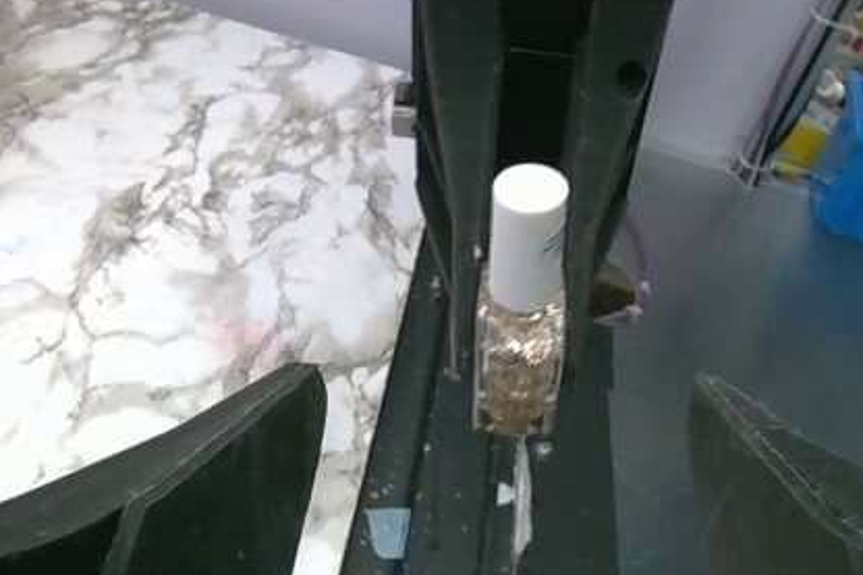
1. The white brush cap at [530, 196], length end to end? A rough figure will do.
0.03 meters
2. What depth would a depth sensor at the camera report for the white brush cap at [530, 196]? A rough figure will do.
0.17 meters
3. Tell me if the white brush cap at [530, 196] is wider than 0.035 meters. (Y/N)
N
